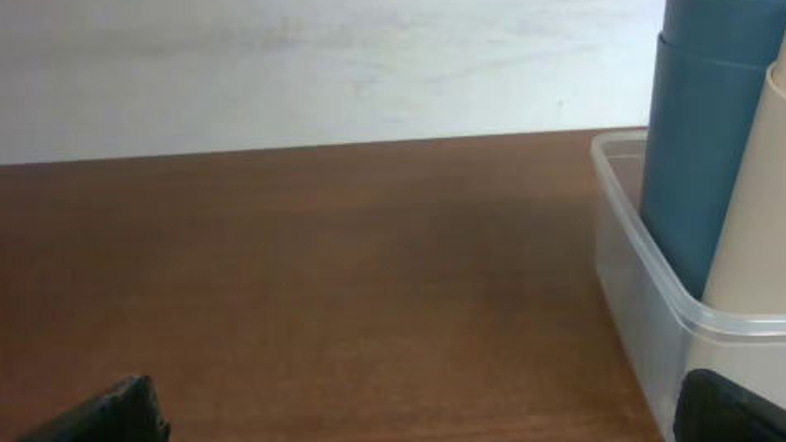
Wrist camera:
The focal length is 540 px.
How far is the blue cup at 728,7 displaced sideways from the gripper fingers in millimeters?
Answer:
Should be 135 mm right.
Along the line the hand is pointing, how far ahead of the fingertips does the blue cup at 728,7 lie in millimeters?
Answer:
About 181 mm along the axis.
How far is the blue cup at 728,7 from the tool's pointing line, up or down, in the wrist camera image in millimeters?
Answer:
That's 48 mm up, gripper frame.
